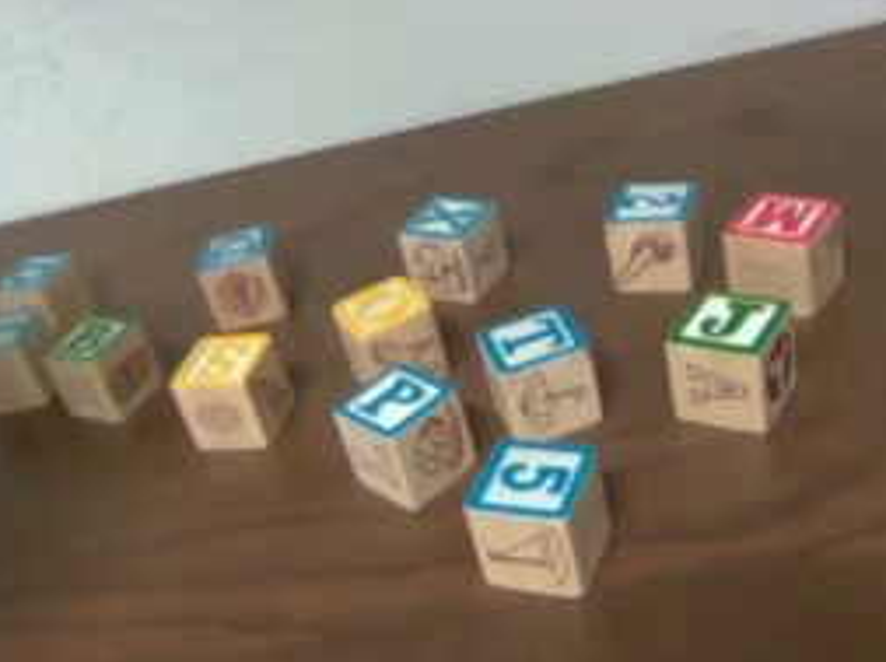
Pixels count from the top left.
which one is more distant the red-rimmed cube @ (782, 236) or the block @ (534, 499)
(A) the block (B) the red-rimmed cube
B
